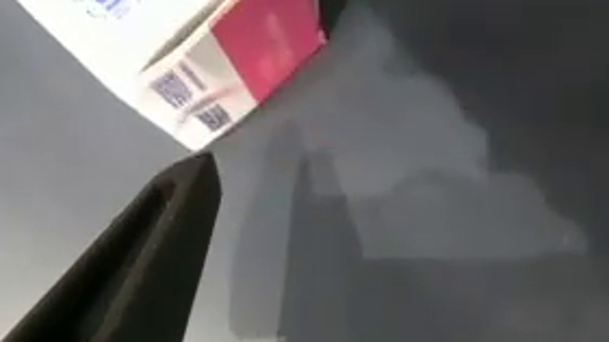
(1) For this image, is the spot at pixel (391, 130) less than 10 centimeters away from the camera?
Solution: No.
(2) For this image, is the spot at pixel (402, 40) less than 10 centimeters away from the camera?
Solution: No.
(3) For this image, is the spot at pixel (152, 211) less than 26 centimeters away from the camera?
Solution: Yes.
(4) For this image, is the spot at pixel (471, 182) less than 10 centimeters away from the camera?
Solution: No.
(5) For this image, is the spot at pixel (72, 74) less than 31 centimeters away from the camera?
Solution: Yes.
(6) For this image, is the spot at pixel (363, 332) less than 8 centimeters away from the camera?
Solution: No.
